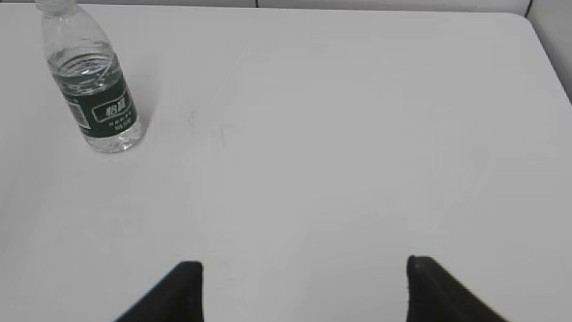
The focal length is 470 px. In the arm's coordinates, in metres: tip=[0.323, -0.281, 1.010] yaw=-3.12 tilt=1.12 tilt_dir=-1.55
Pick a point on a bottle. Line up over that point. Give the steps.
Bottle: pixel (95, 89)
Spot straight below the gripper: below the picture
Gap right in the picture ≈ -0.179 m
Gap up in the picture ≈ 0.287 m
Picture right, in the arm's axes = (cos(yaw), sin(yaw)) = (cos(-3.12), sin(-3.12)) = (-1.000, -0.022)
Picture up, in the arm's axes = (-sin(yaw), cos(yaw)) = (0.022, -1.000)
Move = gap right · picture right + gap up · picture up = -0.179 · (-1.000, -0.022) + 0.287 · (0.022, -1.000) = (0.185, -0.283) m
Target = tip + move = (0.323, -0.281) + (0.185, -0.283) = (0.508, -0.564) m
Length of the move = √(0.185² + (-0.283)²) = 0.338 m
Lined up before the move (within 0.02 m)? 0.338 ≥ 0.02, so no
